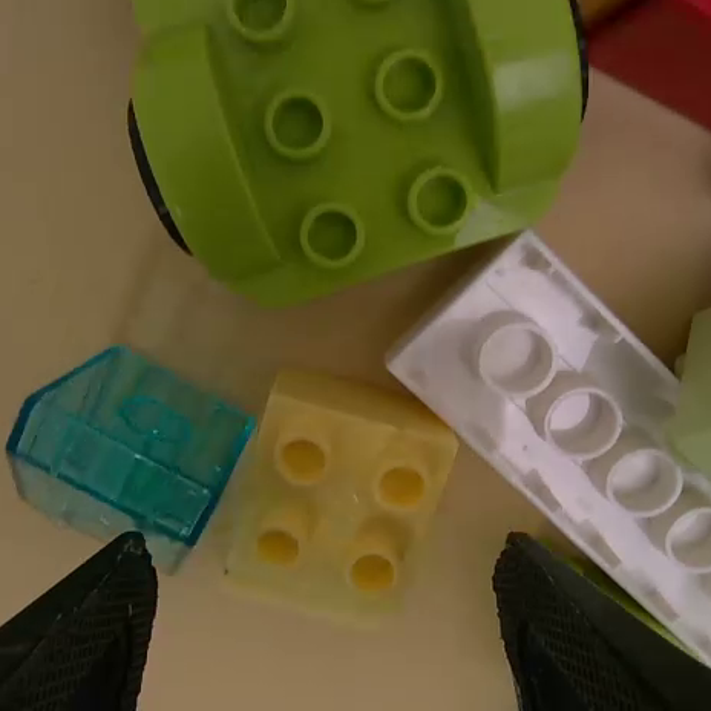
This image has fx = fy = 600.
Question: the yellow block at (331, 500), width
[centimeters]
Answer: 3.4 cm

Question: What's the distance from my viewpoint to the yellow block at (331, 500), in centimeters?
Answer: 10.2 cm

